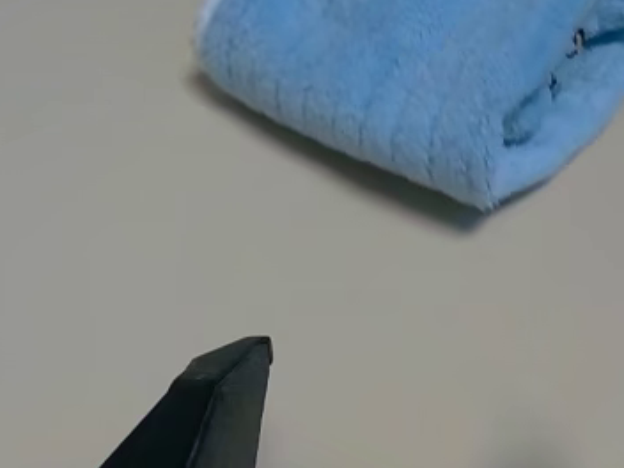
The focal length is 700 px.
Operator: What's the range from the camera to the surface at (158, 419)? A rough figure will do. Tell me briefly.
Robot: The surface at (158, 419) sits about 9 cm away.
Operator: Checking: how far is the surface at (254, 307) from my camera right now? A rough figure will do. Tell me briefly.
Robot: It's roughly 20 cm from the lens.
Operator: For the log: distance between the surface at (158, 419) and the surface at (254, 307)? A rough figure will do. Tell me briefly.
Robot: roughly 12 cm
